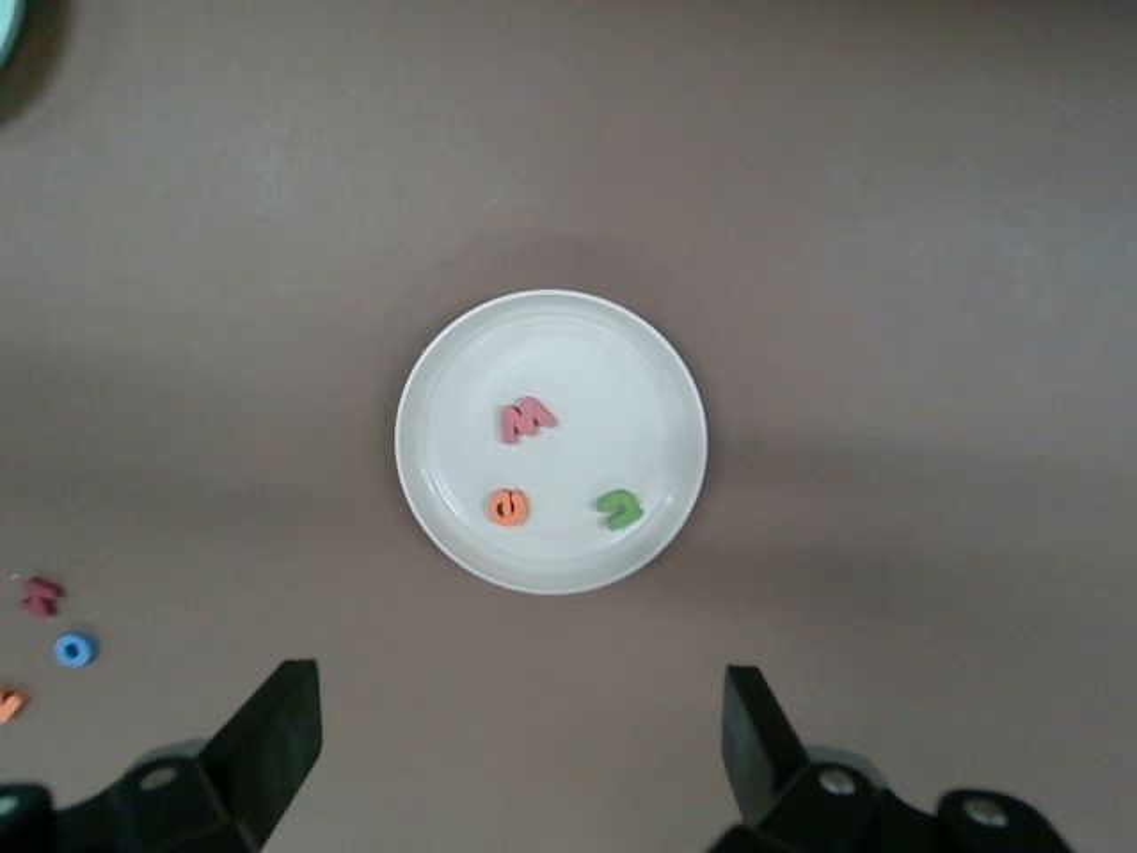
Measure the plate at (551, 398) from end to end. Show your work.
Real size ≈ 19.8 cm
Endpoints: (395, 441), (706, 441)
Size in pixels = 706 − 395 = 311 px
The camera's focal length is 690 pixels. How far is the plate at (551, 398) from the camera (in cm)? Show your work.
Distance from the camera = focal length × real size ÷ size in pixels = 690 × 19.8 ÷ 311 = 43.9 cm
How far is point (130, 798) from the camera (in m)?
0.100
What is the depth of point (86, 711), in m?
0.511
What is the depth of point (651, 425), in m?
0.451
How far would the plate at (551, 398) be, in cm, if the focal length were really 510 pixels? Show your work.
Distance from the camera = focal length × real size ÷ size in pixels = 510 × 19.8 ÷ 311 = 32.5 cm
